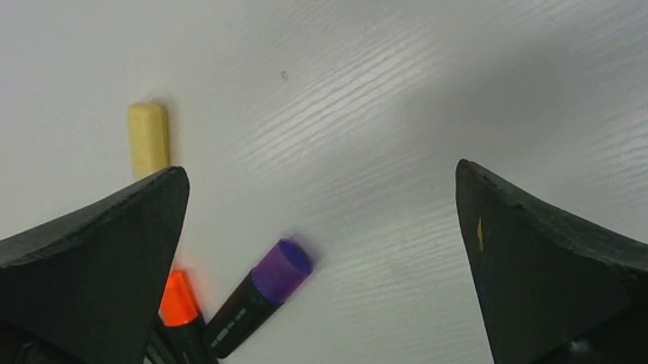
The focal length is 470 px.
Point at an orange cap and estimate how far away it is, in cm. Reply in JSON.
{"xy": [178, 308], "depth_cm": 30.7}
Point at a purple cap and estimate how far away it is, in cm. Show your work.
Position in the image: (285, 267)
Opposite edges: (261, 292), (302, 249)
Size in the image = sqrt((302 - 261)^2 + (292 - 249)^2) = 59 px
Actual size: about 3.5 cm
Distance from the camera = focal length * actual size / size in the image = 470 * 3.5 / 59 = 27.9 cm
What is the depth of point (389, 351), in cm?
26.1
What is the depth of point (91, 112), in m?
0.33
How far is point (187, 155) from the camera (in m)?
0.30
